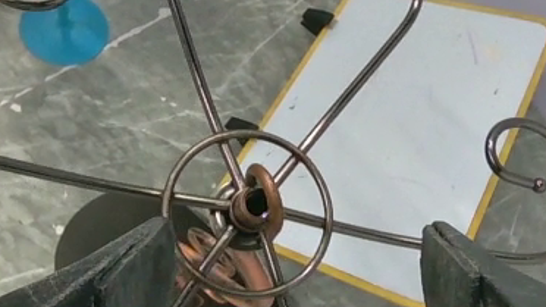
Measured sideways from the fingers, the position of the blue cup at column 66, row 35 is 22 cm left.
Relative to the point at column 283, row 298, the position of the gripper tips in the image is higher.
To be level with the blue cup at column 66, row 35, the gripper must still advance 33 cm.
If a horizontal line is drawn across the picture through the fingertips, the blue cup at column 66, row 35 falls above it.
